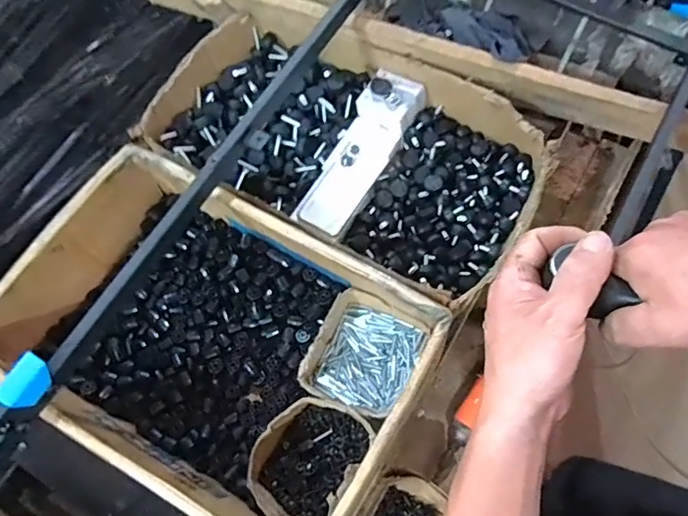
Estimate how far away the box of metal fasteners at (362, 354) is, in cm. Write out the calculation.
Edge pixels: (378, 298), (324, 398)
Real span ≈ 16.2 cm
Apparent span = √((378 − 324)² + (398 − 298)²) = 114 px
Focal length ≈ 520 px
Depth = focal length × real span ÷ apparent span = 520 × 16.2 ÷ 114 = 73.9 cm
